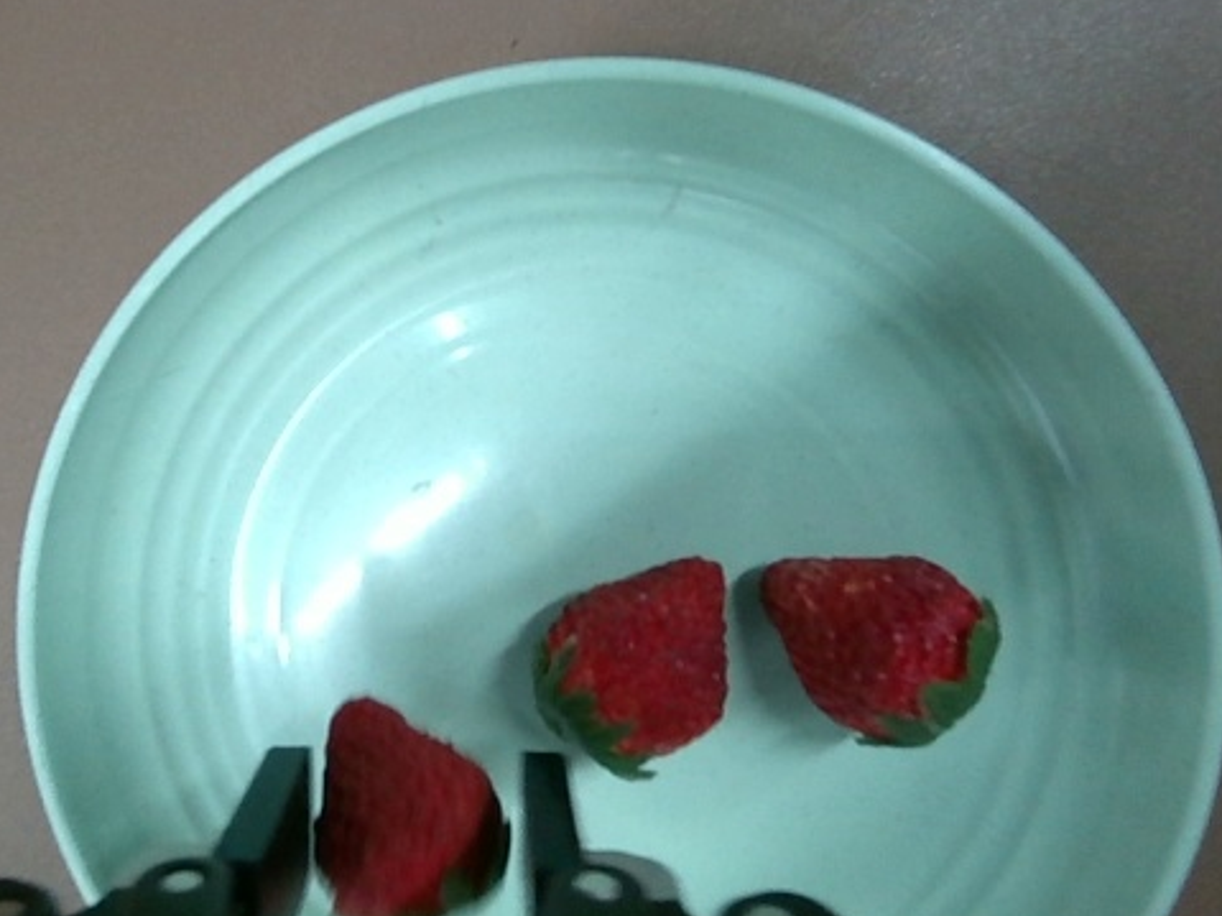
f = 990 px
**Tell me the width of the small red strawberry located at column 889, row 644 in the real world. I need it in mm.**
31 mm

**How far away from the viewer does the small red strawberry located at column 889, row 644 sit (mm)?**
155 mm

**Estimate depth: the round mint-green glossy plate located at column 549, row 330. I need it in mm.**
179 mm

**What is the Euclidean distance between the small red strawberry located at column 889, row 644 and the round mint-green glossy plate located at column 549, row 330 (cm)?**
7.7 cm

